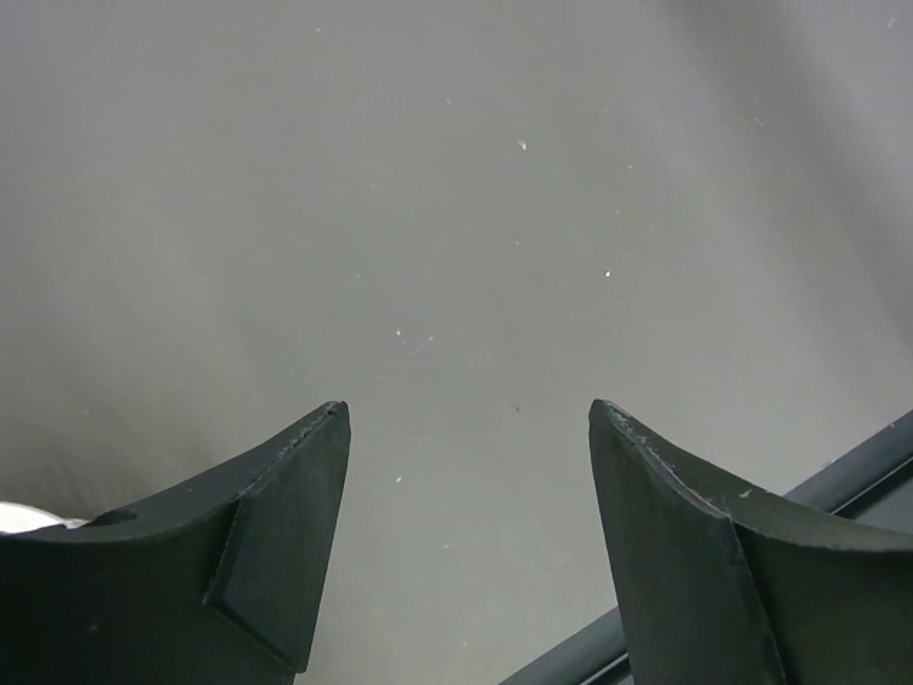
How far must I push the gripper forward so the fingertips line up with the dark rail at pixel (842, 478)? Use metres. 0.10 meters.
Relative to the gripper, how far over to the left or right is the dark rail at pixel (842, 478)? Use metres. 0.27 meters right.
